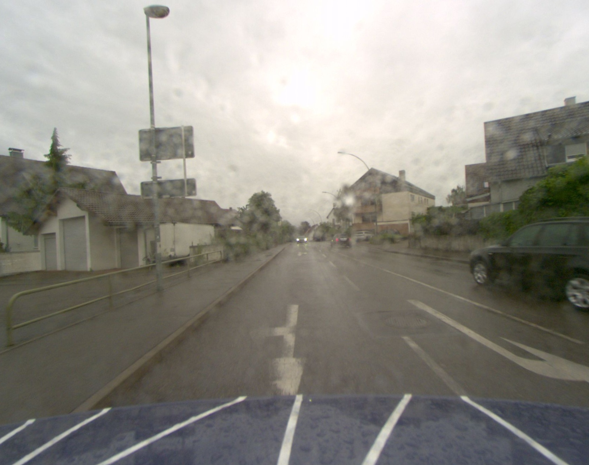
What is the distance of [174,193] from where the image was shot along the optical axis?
9078 mm

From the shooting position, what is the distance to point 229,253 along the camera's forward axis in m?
18.9

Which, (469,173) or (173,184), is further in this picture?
(469,173)

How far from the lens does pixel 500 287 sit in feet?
24.8

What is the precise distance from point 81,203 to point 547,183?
72.9 ft

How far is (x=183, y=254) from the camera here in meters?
18.0

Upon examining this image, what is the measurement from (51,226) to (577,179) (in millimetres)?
27439

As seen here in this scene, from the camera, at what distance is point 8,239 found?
83.1ft

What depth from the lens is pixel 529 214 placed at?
12356 mm

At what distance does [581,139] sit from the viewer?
677 inches

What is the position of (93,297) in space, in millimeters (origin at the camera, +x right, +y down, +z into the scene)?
(-6196, 2020, 10053)

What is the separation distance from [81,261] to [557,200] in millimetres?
24061

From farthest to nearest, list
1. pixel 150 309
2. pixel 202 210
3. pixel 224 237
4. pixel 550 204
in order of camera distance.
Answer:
pixel 202 210 > pixel 224 237 > pixel 550 204 > pixel 150 309

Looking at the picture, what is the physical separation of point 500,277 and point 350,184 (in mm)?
46326

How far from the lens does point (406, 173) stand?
56.3 meters

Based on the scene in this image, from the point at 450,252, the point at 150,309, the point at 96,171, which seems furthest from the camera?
the point at 96,171

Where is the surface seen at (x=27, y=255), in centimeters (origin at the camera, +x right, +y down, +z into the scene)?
(-1791, 157, 2196)

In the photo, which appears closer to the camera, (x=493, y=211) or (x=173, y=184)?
(x=173, y=184)

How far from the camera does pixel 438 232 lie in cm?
1989

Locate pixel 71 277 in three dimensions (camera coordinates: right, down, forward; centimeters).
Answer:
(-1227, 247, 1801)

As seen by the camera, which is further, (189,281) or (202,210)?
(202,210)

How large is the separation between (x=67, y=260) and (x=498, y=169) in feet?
90.4

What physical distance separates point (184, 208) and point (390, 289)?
19.3 metres
